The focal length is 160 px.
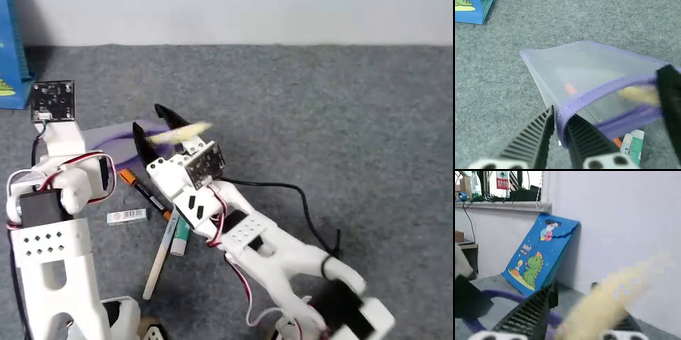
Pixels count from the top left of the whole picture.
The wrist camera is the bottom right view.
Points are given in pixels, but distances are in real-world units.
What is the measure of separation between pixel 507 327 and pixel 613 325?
5.2 centimetres

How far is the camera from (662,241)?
13.69 inches

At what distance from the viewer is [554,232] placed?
0.503m

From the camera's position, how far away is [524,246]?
0.555 metres

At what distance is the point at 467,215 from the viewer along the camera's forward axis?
113.0cm

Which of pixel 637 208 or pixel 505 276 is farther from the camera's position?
pixel 505 276

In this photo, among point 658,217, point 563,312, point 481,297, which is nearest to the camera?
point 481,297

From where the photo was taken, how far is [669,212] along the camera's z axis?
33.5 cm

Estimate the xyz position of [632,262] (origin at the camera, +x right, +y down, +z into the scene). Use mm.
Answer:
(150, 18, 396)

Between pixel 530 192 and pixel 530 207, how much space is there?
3.11 inches

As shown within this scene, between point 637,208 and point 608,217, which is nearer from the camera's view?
point 637,208

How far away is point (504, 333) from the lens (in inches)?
2.87

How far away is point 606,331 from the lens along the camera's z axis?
7.5 cm

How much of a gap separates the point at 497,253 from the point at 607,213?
0.699m

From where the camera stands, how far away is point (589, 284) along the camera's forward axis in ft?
1.597

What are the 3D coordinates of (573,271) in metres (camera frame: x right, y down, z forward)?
(0.007, 0.052, 0.523)

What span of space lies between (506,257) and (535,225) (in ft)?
1.127
